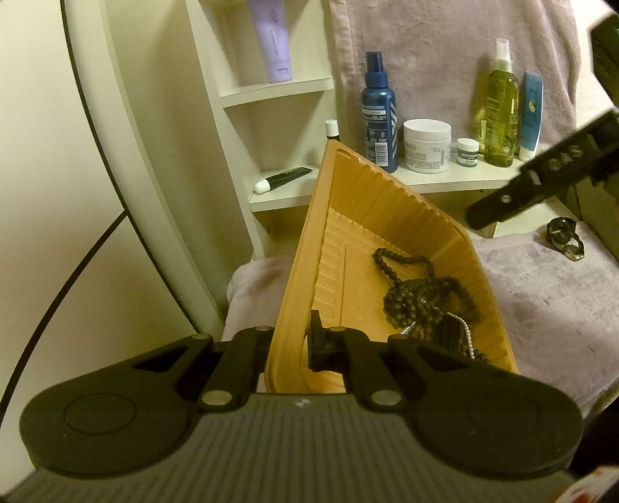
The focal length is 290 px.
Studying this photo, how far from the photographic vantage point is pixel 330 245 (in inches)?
10.85

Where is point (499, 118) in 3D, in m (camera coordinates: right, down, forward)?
(0.262, -0.170, 0.291)

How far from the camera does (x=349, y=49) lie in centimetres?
29.4

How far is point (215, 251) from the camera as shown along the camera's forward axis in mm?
528

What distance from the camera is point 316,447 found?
0.045 meters

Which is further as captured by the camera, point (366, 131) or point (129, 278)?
point (129, 278)

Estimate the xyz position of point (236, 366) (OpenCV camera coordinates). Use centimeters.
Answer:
(-1.9, 3.3, 7.2)

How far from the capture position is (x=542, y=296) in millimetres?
266

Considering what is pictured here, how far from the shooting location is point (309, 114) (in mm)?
365

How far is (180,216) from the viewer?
48.4 centimetres

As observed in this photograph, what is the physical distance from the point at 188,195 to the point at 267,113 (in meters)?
0.198

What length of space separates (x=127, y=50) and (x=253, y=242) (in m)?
0.367

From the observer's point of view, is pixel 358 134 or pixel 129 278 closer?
pixel 358 134

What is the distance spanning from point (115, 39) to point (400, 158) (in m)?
0.477

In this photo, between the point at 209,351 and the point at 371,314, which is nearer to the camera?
the point at 209,351

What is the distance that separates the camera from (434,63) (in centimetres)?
29.1

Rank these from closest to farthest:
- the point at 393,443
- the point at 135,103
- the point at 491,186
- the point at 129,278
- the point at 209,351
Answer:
the point at 393,443 < the point at 209,351 < the point at 491,186 < the point at 135,103 < the point at 129,278

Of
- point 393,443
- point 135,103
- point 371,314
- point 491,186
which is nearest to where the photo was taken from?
point 393,443

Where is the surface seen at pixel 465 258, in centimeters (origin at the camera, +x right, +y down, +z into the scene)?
(19.2, 1.6, 30.4)

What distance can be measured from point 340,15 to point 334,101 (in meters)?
0.121

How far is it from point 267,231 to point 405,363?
0.338 m

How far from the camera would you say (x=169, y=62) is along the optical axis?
320mm

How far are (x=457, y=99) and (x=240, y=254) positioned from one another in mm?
449
